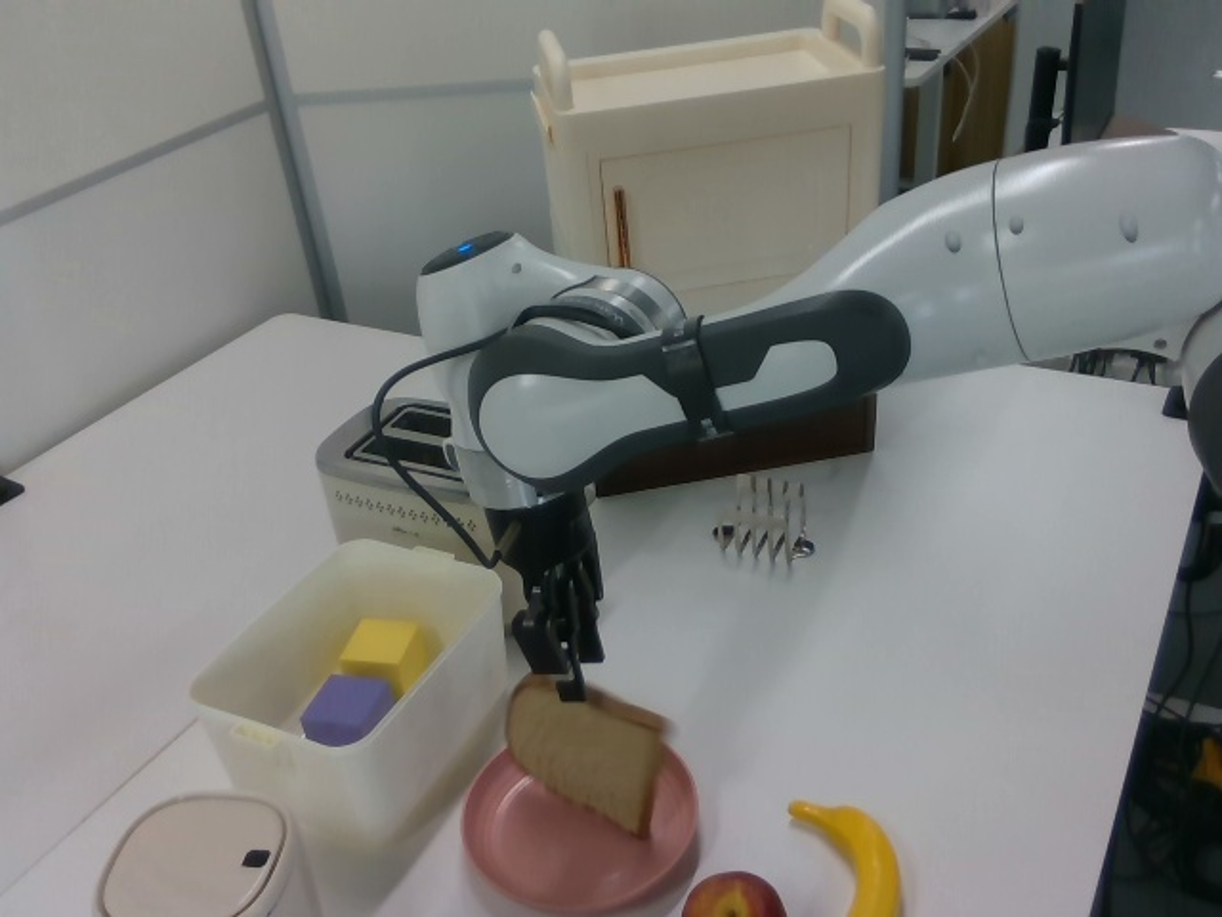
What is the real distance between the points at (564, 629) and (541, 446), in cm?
24.7
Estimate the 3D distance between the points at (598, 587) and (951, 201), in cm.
44.5
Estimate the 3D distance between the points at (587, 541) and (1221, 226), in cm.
45.7
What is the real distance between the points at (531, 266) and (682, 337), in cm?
15.8
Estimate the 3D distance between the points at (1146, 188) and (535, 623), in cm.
47.7
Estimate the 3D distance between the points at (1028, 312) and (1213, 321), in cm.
9.0
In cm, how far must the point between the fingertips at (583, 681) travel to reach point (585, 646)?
2.8
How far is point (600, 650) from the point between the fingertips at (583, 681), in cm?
2.8
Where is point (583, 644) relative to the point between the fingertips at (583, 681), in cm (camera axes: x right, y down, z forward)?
0.0, -2.7, 1.0
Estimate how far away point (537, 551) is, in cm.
82.6
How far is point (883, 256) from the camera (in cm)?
60.4
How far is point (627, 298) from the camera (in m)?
0.721
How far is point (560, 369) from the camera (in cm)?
64.6
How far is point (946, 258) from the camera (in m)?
0.595
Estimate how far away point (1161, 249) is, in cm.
55.5
